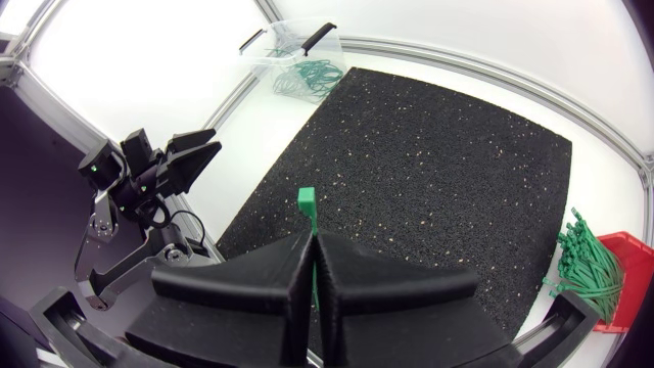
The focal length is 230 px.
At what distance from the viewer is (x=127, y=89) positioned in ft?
1.590

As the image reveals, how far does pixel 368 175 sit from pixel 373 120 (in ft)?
0.436

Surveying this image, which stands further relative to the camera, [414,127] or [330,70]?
[330,70]

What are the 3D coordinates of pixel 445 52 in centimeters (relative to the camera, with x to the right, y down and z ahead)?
(32.1, -30.2, 46.5)

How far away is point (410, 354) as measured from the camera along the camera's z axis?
0.027 metres

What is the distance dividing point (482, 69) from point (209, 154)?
0.585m

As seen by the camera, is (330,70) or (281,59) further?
(330,70)

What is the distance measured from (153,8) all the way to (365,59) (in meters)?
0.672

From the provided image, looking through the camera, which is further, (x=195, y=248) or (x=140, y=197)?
(x=195, y=248)

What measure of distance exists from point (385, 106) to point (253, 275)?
0.500m

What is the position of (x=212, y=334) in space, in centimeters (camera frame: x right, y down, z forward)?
(-1.8, 2.8, 3.0)

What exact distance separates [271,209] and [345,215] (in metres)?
0.164

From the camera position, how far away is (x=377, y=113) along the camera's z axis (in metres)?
0.486

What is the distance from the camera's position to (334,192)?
43.8 cm

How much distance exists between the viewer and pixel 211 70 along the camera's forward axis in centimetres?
67.4

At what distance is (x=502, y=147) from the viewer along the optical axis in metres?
0.333

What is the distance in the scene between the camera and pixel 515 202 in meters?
0.284

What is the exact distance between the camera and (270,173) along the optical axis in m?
0.529

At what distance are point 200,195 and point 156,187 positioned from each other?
41.1cm

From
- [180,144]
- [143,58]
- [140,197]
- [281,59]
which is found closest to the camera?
[140,197]

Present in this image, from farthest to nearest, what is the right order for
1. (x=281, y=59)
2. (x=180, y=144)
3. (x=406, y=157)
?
(x=281, y=59), (x=406, y=157), (x=180, y=144)

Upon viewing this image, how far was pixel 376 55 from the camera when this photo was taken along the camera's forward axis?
1.978ft

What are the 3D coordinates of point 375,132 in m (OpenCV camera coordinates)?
(0.120, -0.083, 0.465)
